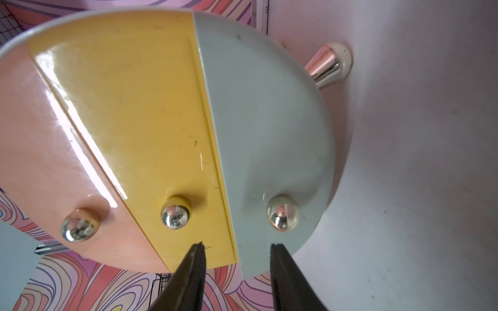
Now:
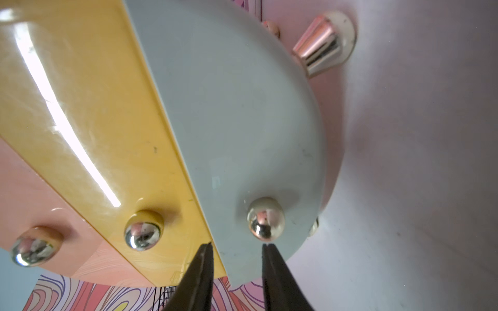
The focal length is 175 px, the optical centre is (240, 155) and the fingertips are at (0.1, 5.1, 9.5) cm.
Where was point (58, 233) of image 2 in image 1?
[97, 215]
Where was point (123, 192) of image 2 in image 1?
[161, 179]
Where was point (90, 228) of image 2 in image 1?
[126, 211]
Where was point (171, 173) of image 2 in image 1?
[204, 163]
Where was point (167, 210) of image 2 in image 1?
[196, 196]
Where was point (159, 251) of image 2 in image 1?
[184, 232]
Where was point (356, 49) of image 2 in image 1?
[353, 70]
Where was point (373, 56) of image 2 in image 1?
[366, 76]
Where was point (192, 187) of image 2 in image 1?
[221, 177]
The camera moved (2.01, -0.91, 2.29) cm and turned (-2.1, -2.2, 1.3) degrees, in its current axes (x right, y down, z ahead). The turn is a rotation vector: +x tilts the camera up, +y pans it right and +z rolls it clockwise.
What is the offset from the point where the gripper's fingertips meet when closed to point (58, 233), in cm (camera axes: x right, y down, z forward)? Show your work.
In image 1: (97, 215)
Lens distortion: small
Corrected for the turn = (97, 215) rotated by (2.1, 2.2, -1.3) degrees = (111, 209)
Disparity in x = 111 − 58 = 53 px
Pixels from centre = 111 − 240 = -129 px
Depth = (focal length × move right − pixels from centre × move ahead) ÷ disparity = (175 × 2.01 − (-129) × 2.29) ÷ 53 = (351.75 − (-295.41)) ÷ 53 = 647.16 ÷ 53 = 12.2 cm
Right of the camera ≈ -12.8 cm
Down from the camera ≈ 5.1 cm
From the fingertips = (right, down, depth) − fingertips = (-12.8, 5.1, 12.2) − (0.1, 5.1, 9.5) = (-12.9, 0.0, 2.7) cm
Is that point where the fingertips would close? no
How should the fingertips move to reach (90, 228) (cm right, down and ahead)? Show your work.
In image 1: (126, 211)
Lens distortion: small
Corrected for the turn = (126, 211) rotated by (2.1, 2.2, -1.3) degrees = (138, 205)
Disparity in x = 138 − 90 = 48 px
Pixels from centre = 138 − 240 = -102 px
Depth = (focal length × move right − pixels from centre × move ahead) ÷ disparity = (175 × 2.01 − (-102) × 2.29) ÷ 48 = (351.75 − (-233.58)) ÷ 48 = 585.33 ÷ 48 = 12.2 cm
Right of the camera ≈ -10.5 cm
Down from the camera ≈ 4.8 cm
From the fingertips = (right, down, depth) − fingertips = (-10.5, 4.8, 12.2) − (0.1, 5.1, 9.5) = (-10.6, -0.3, 2.7) cm
Is that point where the fingertips would close? no
